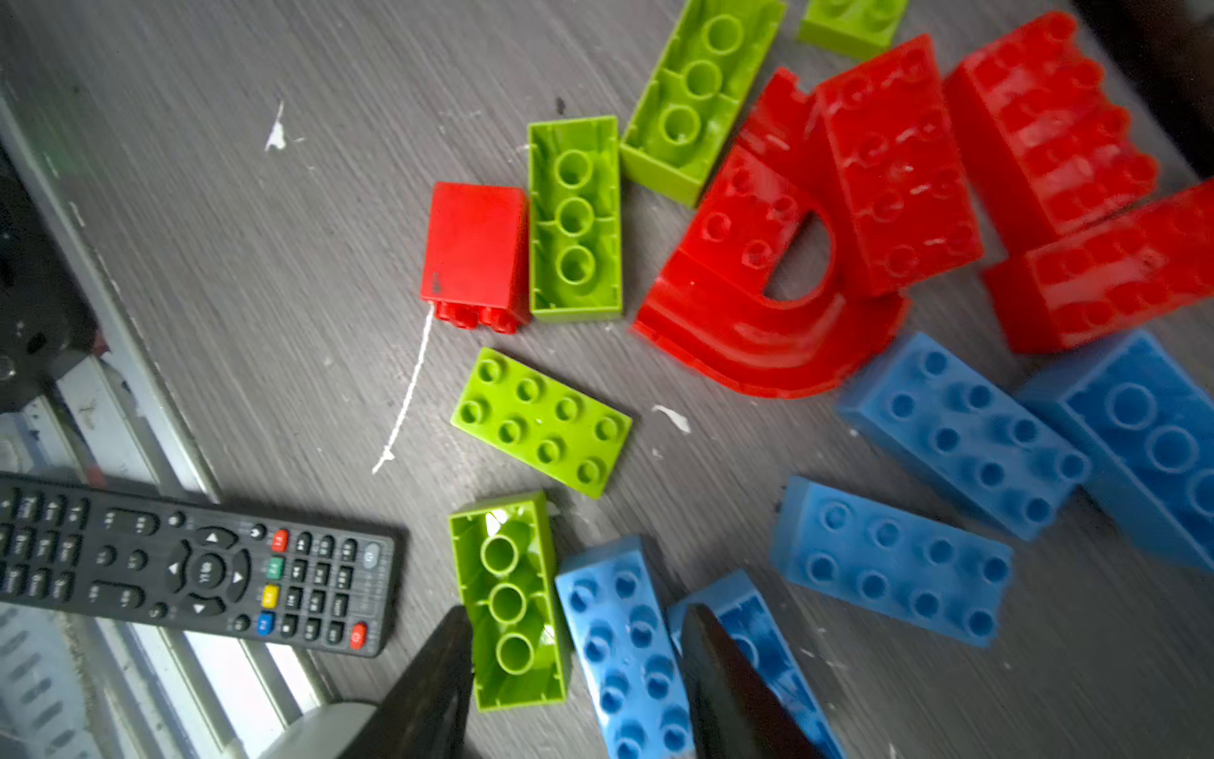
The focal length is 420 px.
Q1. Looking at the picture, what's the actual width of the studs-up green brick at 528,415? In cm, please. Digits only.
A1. 3.1

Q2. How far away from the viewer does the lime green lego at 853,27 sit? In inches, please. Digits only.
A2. 6.1

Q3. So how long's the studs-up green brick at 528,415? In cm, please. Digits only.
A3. 6.3

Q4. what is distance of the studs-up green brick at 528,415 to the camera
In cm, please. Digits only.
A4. 16.1

